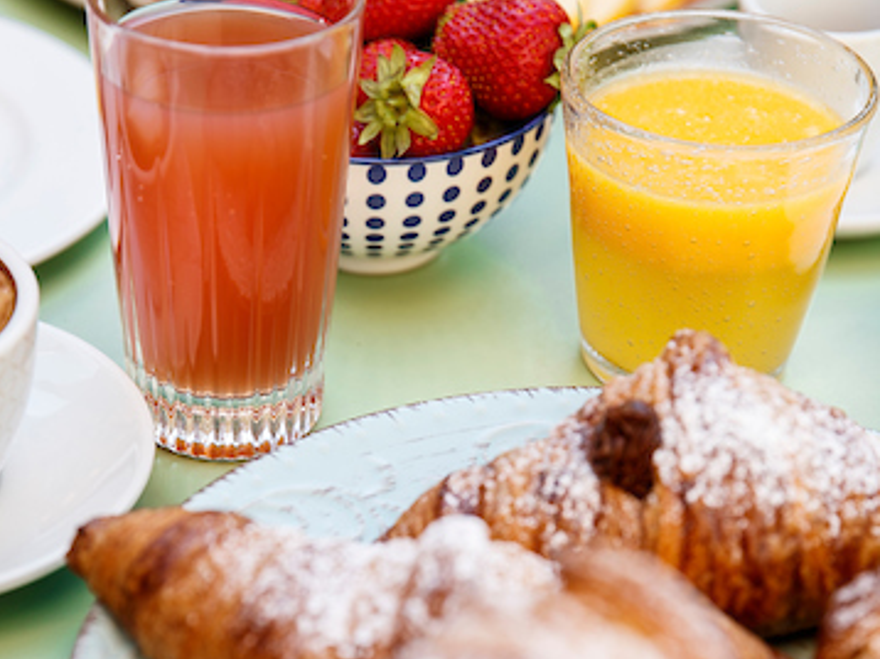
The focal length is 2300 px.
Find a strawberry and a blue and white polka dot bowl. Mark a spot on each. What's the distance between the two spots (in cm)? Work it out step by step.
Strawberry: pixel (510, 50), depth ≈ 60.4 cm
Blue and white polka dot bowl: pixel (433, 197), depth ≈ 60.6 cm
Offset in the image plane ≈ 4.3 cm
Depth offset = 60.6 - 60.4 = 0.2 cm
Straight-line distance = √(offset in the image plane² + depth offset²) = √(4.3² + 0.2²) = 4.3 cm
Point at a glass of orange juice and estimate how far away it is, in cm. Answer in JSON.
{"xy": [227, 173], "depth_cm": 54.3}
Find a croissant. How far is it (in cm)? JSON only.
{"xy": [328, 611], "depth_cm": 46.6}
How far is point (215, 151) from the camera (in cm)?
54.0
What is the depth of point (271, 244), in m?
0.557
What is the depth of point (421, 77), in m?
0.592
